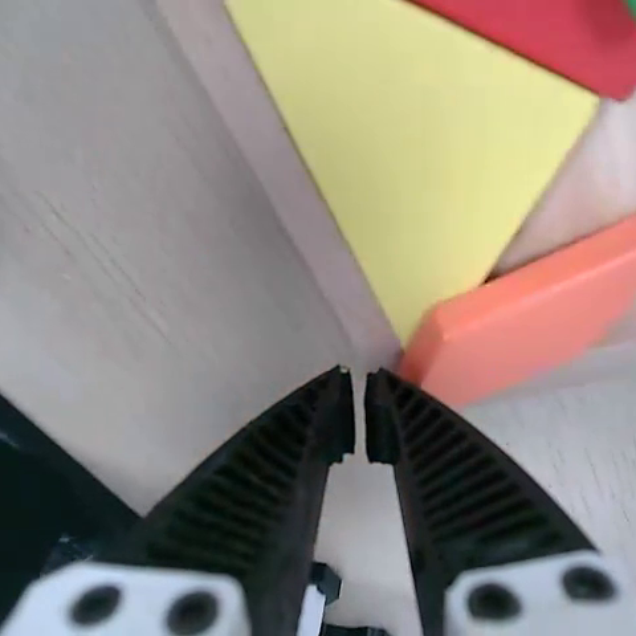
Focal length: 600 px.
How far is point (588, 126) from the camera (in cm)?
10.5
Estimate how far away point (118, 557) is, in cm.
8.2
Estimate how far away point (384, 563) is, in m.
0.205
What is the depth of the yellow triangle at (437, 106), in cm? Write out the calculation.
True size ≈ 4.1 cm
Endpoints: (313, 173), (524, 61)
Apparent size = sqrt((524 - 313)^2 + (173 - 61)^2) = 239 px
Distance from the camera = focal length * true size / apparent size = 600 * 4.1 / 239 = 10.3 cm
